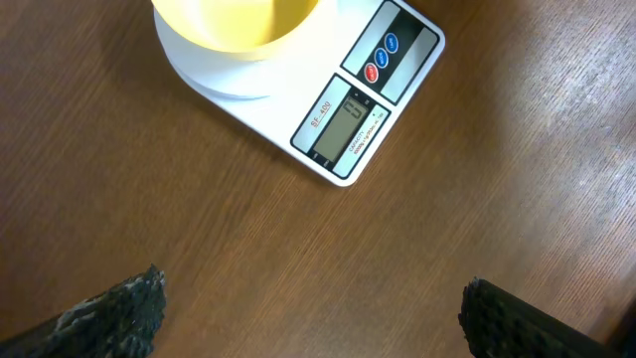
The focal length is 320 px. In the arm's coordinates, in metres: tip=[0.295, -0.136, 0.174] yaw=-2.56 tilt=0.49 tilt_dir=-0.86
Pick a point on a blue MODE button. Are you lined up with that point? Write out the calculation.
Blue MODE button: at (392, 45)
Where the gripper would land: (332, 226)
Offset right in the image ≈ 0.048 m
Offset up in the image ≈ 0.148 m
Image right, in the arm's axes = (cos(yaw), sin(yaw)) = (cos(-2.56), sin(-2.56)) = (-0.836, -0.549)
Image up, in the arm's axes = (-sin(yaw), cos(yaw)) = (0.549, -0.836)
Move = offset right × image right + offset up × image up = 0.048 × (-0.836, -0.549) + 0.148 × (0.549, -0.836) = (0.041, -0.150) m
New position = tip + move = (0.295, -0.136) + (0.041, -0.150) = (0.336, -0.286) m
Length of the move = √(0.041² + (-0.150)²) = 0.156 m
Lined up (within 0.02 m)? 0.156 ≥ 0.02, so no
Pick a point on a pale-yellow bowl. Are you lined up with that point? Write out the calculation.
Pale-yellow bowl: at (241, 28)
Where the gripper would land: (332, 226)
Offset right in the image ≈ -0.068 m
Offset up in the image ≈ 0.152 m
Image right, in the arm's axes = (cos(yaw), sin(yaw)) = (cos(-2.56), sin(-2.56)) = (-0.836, -0.549)
Image up, in the arm's axes = (-sin(yaw), cos(yaw)) = (0.549, -0.836)
Move = offset right × image right + offset up × image up = -0.068 × (-0.836, -0.549) + 0.152 × (0.549, -0.836) = (0.140, -0.090) m
New position = tip + move = (0.295, -0.136) + (0.140, -0.090) = (0.435, -0.226) m
Length of the move = √(0.140² + (-0.090)²) = 0.166 m
Lined up (within 0.02 m)? 0.166 ≥ 0.02, so no
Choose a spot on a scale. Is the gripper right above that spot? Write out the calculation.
Scale: at (321, 97)
Where the gripper would land: (332, 226)
Offset right in the image ≈ -0.009 m
Offset up in the image ≈ 0.105 m
Image right, in the arm's axes = (cos(yaw), sin(yaw)) = (cos(-2.56), sin(-2.56)) = (-0.836, -0.549)
Image up, in the arm's axes = (-sin(yaw), cos(yaw)) = (0.549, -0.836)
Move = offset right × image right + offset up × image up = -0.009 × (-0.836, -0.549) + 0.105 × (0.549, -0.836) = (0.065, -0.083) m
New position = tip + move = (0.295, -0.136) + (0.065, -0.083) = (0.360, -0.219) m
Length of the move = √(0.065² + (-0.083)²) = 0.105 m
Lined up (within 0.02 m)? 0.105 ≥ 0.02, so no
